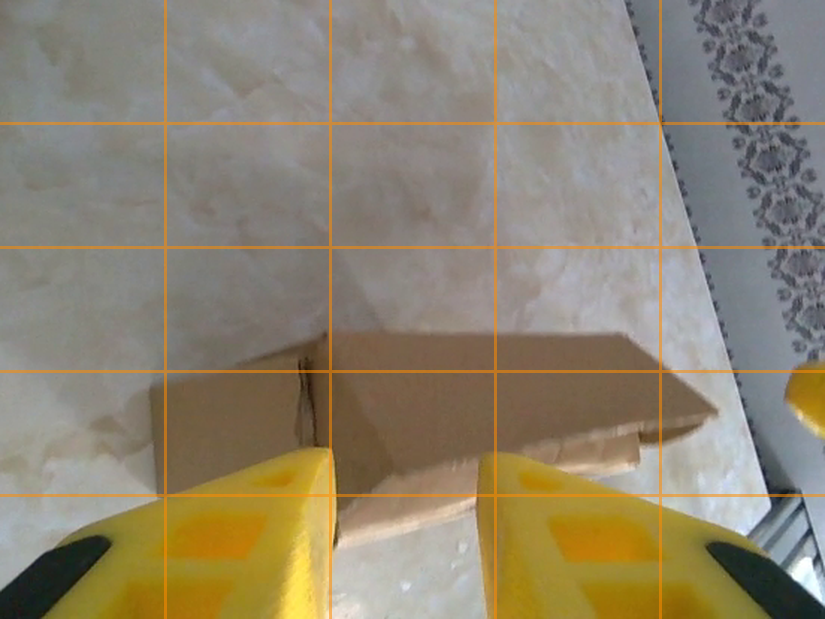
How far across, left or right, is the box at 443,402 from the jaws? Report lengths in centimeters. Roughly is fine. 1 centimeter to the right
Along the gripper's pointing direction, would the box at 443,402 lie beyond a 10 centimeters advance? No
